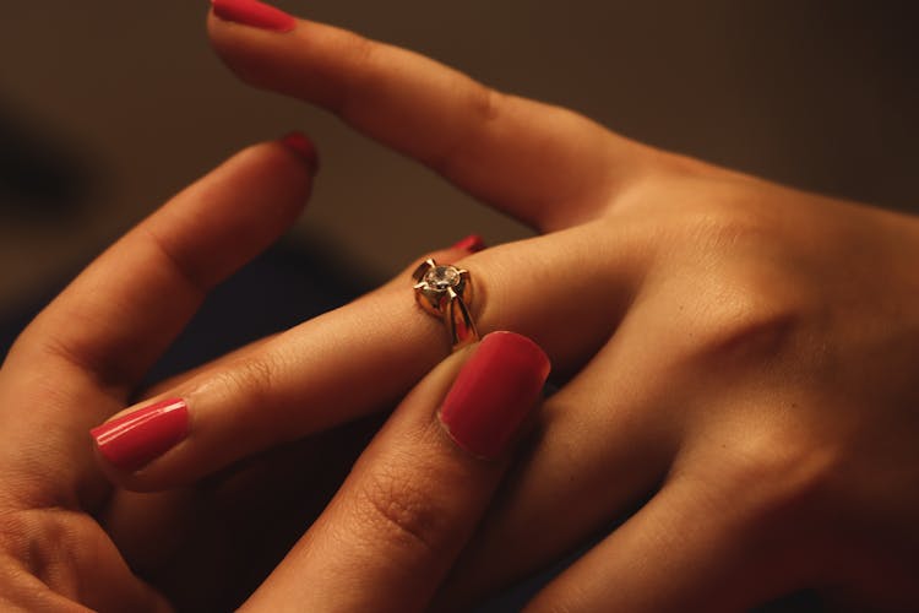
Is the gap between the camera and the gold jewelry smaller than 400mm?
yep

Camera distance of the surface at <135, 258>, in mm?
190mm

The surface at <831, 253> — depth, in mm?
178mm

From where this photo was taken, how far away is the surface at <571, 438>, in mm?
167mm

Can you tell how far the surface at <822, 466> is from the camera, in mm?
162mm

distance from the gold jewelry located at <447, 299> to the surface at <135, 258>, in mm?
54mm

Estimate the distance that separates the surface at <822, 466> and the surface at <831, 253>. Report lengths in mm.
34mm

